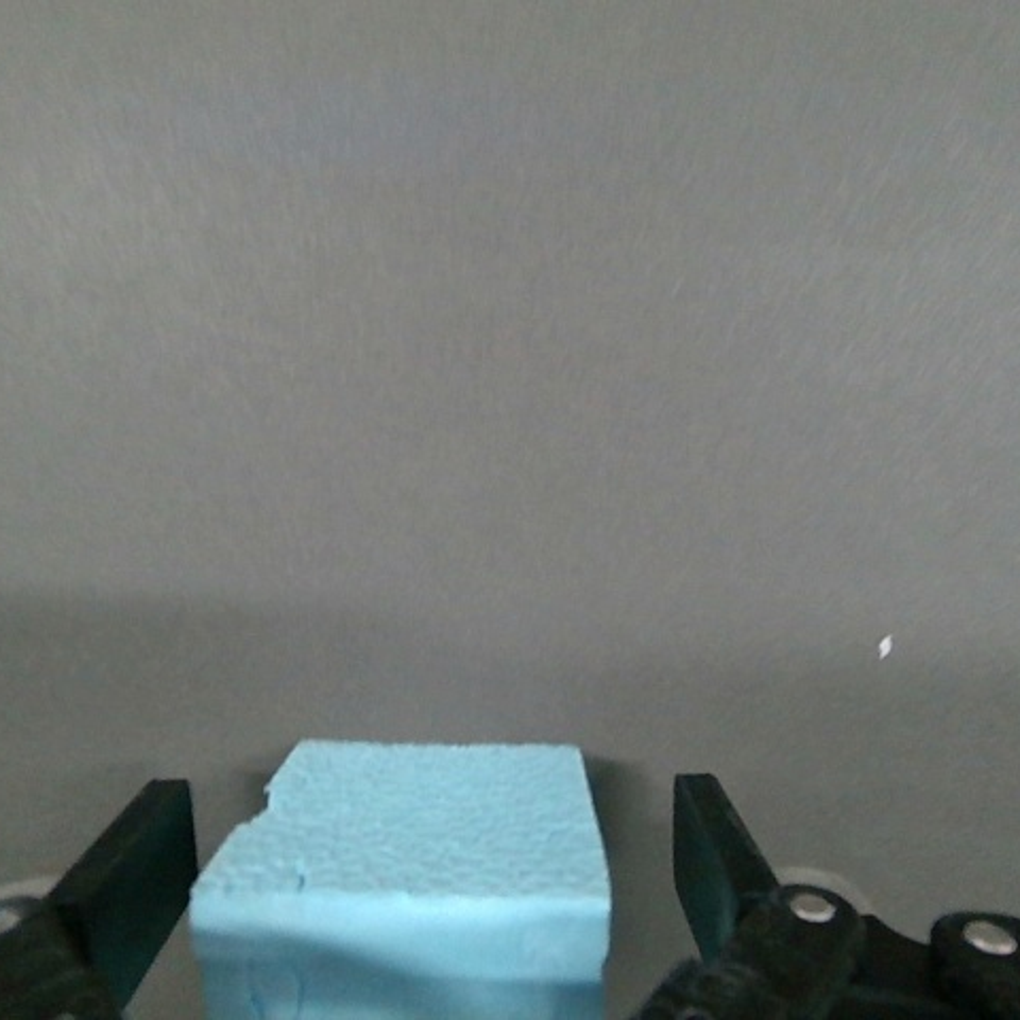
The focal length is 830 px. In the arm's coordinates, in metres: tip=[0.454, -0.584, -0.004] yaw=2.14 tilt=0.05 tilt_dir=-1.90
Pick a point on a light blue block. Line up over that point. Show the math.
Light blue block: pixel (419, 859)
Going straight down, the gripper lands at: (437, 830)
Offset right in the image ≈ 0.002 m
Offset up in the image ≈ 0.012 m (as if seen from straight overhead; perspective puts the point's pixel below the landing spot)
Image right, in the arm's axes = (cos(yaw), sin(yaw)) = (cos(2.14), sin(2.14)) = (-0.539, 0.842)
Image up, in the arm's axes = (-sin(yaw), cos(yaw)) = (-0.842, -0.539)
Move = offset right × image right + offset up × image up = 0.002 × (-0.539, 0.842) + 0.012 × (-0.842, -0.539) = (-0.011, -0.005) m
Target = tip + move = (0.454, -0.584) + (-0.011, -0.005) = (0.443, -0.589) m
Distance to move = √((-0.011)² + (-0.005)²) = 0.012 m
Already lined up (within 0.02 m)? 0.012 < 0.02, so yes
